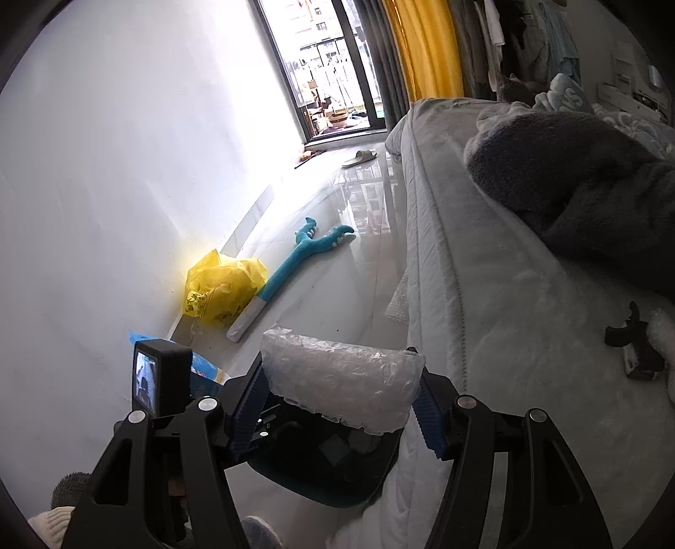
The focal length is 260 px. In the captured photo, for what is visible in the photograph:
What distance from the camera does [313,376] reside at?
9.9 cm

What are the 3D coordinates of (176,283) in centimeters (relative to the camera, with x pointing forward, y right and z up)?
(85.6, -61.6, 0.4)

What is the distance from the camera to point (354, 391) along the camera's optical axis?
9.0 cm

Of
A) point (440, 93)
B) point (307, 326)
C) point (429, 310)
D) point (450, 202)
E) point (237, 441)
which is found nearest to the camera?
point (237, 441)

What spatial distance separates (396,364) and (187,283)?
93.3cm

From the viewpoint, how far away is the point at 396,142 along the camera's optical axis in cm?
104.2

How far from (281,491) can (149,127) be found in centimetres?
126.9

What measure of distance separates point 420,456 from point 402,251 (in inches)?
31.75

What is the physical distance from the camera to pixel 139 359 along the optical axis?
168 mm

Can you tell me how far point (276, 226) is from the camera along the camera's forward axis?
1.28m

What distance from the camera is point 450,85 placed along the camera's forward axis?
123.7 cm

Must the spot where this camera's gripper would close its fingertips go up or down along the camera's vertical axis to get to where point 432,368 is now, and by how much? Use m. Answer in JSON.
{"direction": "down", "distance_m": 0.042}

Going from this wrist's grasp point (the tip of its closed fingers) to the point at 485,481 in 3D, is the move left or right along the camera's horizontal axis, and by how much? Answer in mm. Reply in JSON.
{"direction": "right", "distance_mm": 34}

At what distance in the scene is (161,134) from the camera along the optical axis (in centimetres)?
71.9

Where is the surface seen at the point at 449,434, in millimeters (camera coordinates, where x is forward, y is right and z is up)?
(62, 33, -44)

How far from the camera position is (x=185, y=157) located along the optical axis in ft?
2.84

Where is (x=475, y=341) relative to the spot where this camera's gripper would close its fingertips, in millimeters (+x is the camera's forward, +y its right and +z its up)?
(63, 115, -11)

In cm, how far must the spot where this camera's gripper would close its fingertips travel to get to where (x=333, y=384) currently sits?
3.5

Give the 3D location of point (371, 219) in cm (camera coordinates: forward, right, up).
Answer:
(110.7, 14.8, 28.5)

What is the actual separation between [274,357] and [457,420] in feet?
0.26

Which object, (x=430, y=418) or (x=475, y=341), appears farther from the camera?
(x=475, y=341)

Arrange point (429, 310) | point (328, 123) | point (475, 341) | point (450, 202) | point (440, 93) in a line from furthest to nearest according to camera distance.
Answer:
point (328, 123) > point (440, 93) > point (450, 202) > point (429, 310) > point (475, 341)

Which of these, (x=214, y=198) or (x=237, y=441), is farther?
(x=214, y=198)

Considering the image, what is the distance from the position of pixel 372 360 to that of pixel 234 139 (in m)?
1.45

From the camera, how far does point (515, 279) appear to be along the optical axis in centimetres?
20.9

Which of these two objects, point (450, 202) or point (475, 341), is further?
point (450, 202)

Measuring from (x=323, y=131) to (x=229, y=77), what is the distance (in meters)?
1.38
